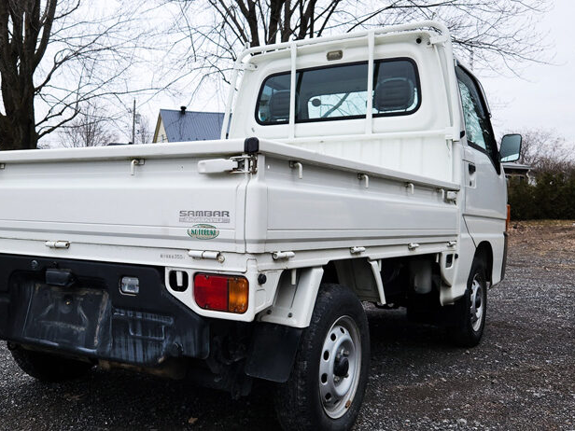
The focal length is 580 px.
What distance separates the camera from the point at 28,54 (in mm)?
13537

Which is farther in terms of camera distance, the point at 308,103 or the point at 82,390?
the point at 308,103

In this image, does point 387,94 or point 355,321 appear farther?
point 387,94

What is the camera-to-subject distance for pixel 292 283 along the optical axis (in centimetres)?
264

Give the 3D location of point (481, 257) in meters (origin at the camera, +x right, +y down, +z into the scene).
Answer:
(1.74, 0.38, 5.35)

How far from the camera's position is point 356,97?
4818mm

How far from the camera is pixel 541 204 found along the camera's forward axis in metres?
24.2

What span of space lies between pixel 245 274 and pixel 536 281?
357 inches

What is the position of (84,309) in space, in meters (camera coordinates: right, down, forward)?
(-0.96, 0.44, 2.67)

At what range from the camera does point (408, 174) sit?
3523 mm

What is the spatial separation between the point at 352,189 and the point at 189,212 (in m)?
0.98

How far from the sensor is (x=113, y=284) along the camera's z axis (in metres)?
2.57

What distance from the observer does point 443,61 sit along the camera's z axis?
458 centimetres

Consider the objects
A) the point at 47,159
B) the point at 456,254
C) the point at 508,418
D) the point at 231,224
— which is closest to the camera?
the point at 231,224

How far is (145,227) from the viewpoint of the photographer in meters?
2.52

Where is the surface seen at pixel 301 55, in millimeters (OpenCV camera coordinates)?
(123, -1398, 5069)

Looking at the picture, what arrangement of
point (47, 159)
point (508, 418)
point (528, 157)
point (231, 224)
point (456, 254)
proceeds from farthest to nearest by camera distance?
point (528, 157)
point (456, 254)
point (508, 418)
point (47, 159)
point (231, 224)

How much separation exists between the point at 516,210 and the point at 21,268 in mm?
24104

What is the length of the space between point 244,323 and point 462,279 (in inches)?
103

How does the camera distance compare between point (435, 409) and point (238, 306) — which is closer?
point (238, 306)

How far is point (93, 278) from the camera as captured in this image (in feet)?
8.62

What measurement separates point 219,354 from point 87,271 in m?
0.73

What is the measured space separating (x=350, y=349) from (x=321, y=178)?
3.18 feet
